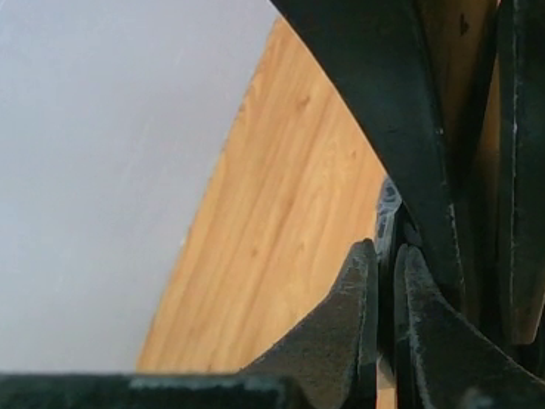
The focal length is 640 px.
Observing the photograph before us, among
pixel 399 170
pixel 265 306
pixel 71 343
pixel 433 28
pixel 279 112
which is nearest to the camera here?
pixel 433 28

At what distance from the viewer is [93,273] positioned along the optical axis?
1.950 ft

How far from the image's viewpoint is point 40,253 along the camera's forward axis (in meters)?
0.560

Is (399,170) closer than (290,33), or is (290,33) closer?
(399,170)

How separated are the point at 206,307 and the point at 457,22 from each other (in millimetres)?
532

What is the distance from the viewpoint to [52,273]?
57.0 cm

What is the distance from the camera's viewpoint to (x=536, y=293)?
108mm

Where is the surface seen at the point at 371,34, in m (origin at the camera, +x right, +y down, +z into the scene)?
(0.012, -0.020, 0.074)

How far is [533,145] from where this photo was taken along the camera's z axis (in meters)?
0.080

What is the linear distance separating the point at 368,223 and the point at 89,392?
18.92 inches

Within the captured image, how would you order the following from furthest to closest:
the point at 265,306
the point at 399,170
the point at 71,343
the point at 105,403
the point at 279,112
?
1. the point at 279,112
2. the point at 71,343
3. the point at 265,306
4. the point at 399,170
5. the point at 105,403

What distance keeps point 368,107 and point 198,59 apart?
1.877 ft

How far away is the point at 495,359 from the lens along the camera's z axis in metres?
0.082

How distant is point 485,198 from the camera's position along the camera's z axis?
0.359 ft

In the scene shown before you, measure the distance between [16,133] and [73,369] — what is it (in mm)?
206

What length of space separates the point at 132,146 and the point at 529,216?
53.9 centimetres

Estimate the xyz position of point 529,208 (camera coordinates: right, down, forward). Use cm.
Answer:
(3.8, 0.1, 9.1)

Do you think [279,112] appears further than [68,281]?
Yes

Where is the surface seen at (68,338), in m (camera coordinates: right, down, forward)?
(-0.168, 0.113, 0.587)

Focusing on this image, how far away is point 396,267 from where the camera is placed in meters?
0.125

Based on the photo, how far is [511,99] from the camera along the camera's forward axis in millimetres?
76

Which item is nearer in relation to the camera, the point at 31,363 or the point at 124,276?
the point at 31,363

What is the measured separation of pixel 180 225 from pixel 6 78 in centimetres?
20.2
